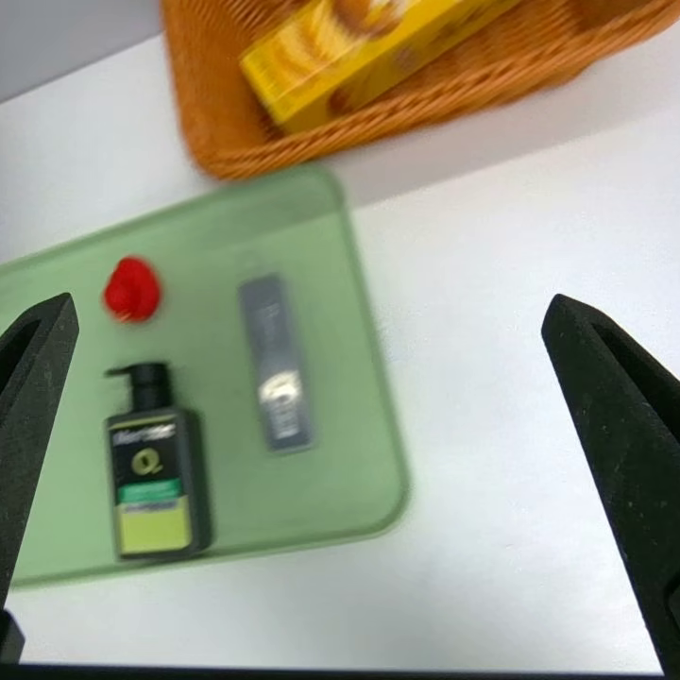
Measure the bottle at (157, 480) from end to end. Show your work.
Actual size ≈ 13.5 cm
Endpoints: (147, 363), (165, 558)
Apparent size = sqrt((165 - 147)^2 + (558 - 363)^2) = 196 px
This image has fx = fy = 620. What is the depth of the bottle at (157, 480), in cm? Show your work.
Depth = focal length * actual size / apparent size = 620 * 13.5 / 196 = 42.7 cm
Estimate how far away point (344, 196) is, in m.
0.450
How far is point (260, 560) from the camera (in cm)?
42.8
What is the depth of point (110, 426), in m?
0.441
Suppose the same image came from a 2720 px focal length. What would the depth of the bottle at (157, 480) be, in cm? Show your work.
Depth = focal length * actual size / apparent size = 2720 * 13.5 / 196 = 187.3 cm
